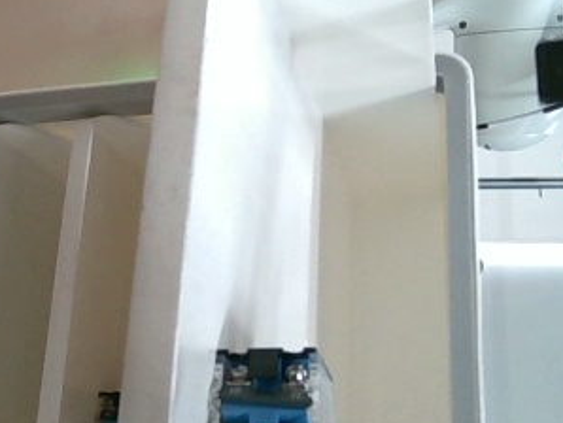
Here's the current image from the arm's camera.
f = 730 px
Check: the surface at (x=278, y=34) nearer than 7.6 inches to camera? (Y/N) N
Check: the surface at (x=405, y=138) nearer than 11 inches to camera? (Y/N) N
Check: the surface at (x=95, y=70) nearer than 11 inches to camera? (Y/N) N
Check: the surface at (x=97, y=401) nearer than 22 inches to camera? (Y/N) Y
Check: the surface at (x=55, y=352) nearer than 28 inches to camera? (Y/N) Y
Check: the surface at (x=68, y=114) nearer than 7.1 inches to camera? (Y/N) N
